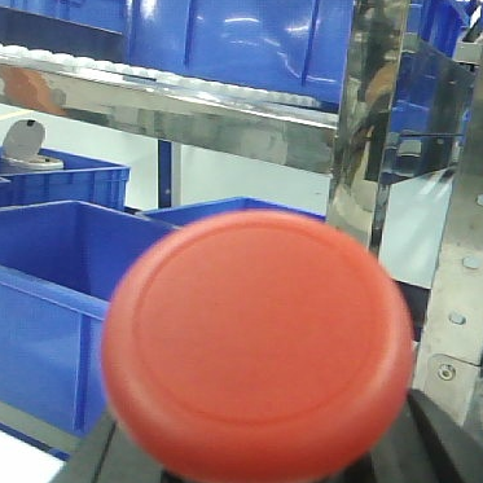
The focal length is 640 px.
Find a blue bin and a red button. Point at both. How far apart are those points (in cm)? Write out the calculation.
Blue bin: at (3, 290), depth ≈ 68.0 cm
Red button: at (259, 333), depth ≈ 7.5 cm
Gap across the image ≈ 27.6 cm
Depth gap = 68.0 − 7.5 = 60.5 cm
Total distance = √(gap across the image² + depth gap²) = √(27.6² + 60.5²) = 66.5 cm
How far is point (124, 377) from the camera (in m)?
0.072
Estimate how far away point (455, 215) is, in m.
0.457
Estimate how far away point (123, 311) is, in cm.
7.7
